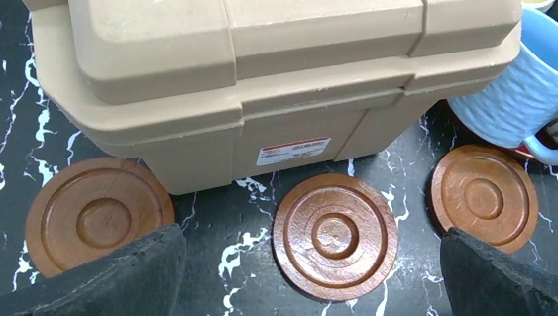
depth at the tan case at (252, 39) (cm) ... 18.2
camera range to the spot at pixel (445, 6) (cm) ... 19.4
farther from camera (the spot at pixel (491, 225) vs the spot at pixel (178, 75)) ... spot at pixel (491, 225)
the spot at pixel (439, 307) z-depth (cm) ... 35.4
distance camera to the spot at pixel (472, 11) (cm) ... 19.8
